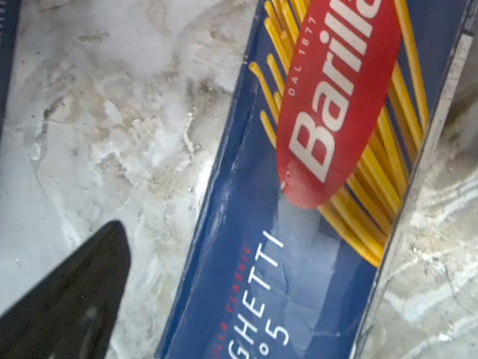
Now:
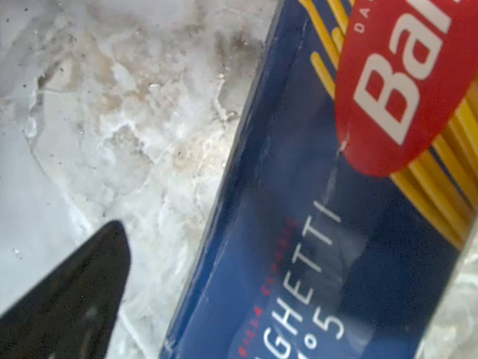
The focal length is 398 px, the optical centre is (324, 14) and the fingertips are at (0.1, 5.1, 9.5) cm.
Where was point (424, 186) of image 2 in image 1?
[343, 216]
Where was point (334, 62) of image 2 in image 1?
[275, 118]
